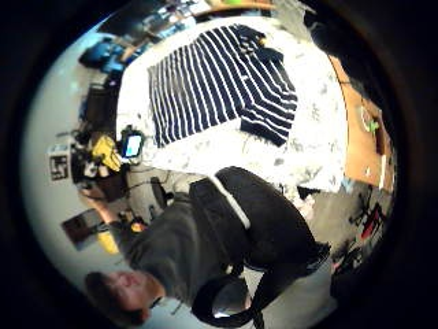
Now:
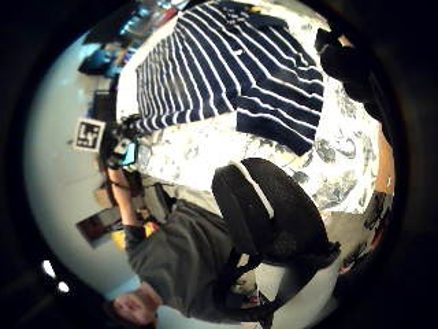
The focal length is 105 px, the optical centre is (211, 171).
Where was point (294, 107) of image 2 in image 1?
[276, 118]
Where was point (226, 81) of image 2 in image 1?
[234, 98]
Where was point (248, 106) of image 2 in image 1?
[248, 115]
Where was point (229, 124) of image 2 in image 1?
[235, 126]
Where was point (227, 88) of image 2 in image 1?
[235, 102]
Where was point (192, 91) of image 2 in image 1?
[207, 99]
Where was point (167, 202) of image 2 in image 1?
[164, 197]
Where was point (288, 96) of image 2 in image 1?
[273, 111]
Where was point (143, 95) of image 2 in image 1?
[156, 95]
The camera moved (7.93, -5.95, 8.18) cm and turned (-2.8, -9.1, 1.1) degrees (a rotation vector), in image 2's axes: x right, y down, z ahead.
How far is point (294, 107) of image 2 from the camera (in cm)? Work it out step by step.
In image 1: (276, 118)
Lens distortion: too large to triangulate
Depth ≈ 13.4 cm
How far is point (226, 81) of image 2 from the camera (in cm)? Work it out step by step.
In image 1: (234, 98)
Lens distortion: too large to triangulate
Depth ≈ 17.2 cm
